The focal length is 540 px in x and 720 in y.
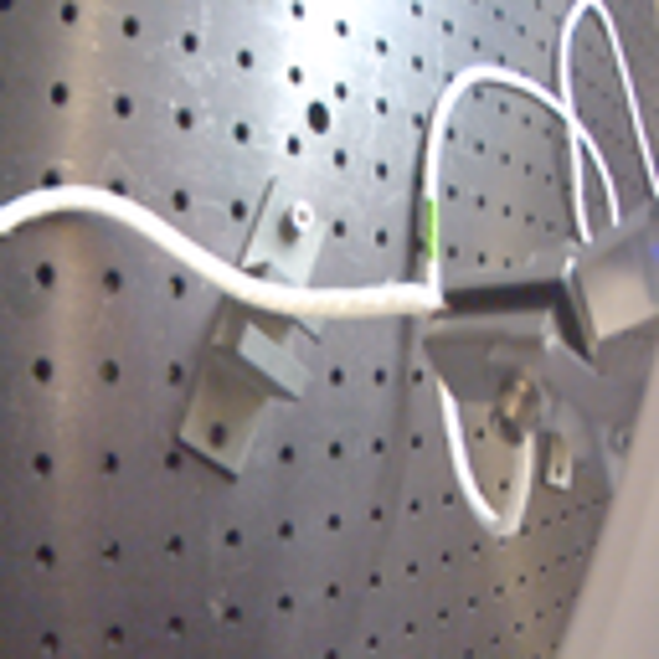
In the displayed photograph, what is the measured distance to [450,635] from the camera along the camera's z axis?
0.932 ft

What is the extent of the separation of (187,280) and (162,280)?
1.0 centimetres

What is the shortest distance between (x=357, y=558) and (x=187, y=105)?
0.17 meters

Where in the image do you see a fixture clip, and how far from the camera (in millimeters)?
[254,388], 210 millimeters

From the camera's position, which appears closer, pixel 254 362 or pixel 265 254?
pixel 254 362

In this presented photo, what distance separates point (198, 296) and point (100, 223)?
43mm

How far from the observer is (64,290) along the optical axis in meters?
0.17

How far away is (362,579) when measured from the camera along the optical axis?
0.25 m

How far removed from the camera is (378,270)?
253 mm

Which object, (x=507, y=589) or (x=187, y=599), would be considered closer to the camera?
(x=187, y=599)

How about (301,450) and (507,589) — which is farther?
(507,589)

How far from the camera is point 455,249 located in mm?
287

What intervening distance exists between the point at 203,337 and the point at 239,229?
3.6 centimetres

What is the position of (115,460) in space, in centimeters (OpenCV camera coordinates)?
(-8.0, 3.5, 18.5)

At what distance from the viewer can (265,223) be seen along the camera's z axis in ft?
0.70

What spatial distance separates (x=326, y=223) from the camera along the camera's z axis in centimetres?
23.6

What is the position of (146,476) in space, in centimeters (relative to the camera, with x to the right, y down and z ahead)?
(-6.9, 3.9, 18.8)

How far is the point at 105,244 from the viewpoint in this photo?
180mm

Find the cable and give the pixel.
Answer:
(182,244)
